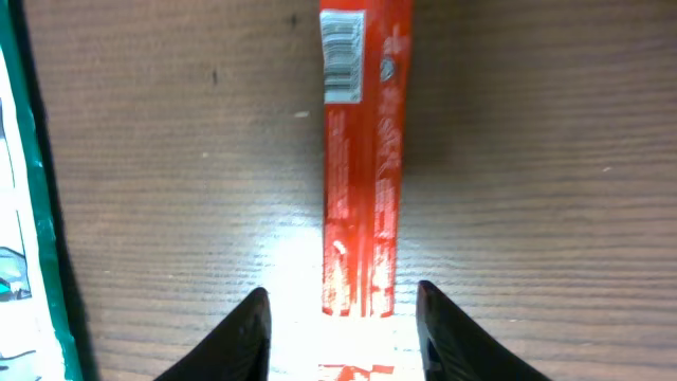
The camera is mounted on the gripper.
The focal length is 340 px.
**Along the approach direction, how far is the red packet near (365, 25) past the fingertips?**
0.064 m

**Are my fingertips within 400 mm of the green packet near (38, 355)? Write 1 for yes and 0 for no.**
1

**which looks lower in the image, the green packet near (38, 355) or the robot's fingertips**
the green packet near (38, 355)

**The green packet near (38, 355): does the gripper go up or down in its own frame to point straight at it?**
down

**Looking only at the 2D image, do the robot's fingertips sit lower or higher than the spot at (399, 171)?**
lower

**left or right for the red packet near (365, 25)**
right

